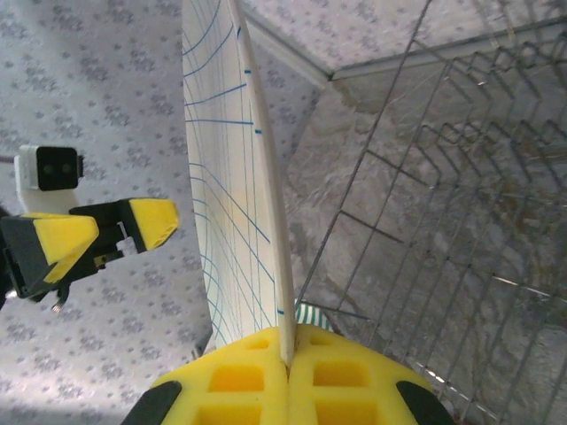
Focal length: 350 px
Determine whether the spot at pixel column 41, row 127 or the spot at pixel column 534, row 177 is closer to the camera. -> The spot at pixel column 534, row 177 is the nearer one.
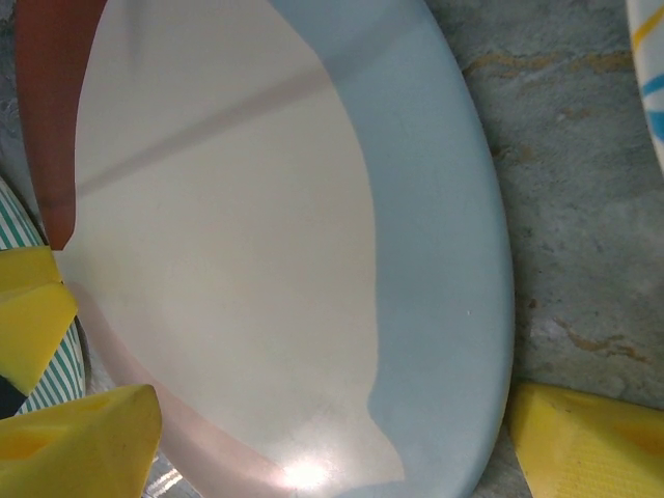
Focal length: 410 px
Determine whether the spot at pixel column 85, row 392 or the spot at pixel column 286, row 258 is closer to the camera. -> The spot at pixel column 286, row 258 is the nearer one.
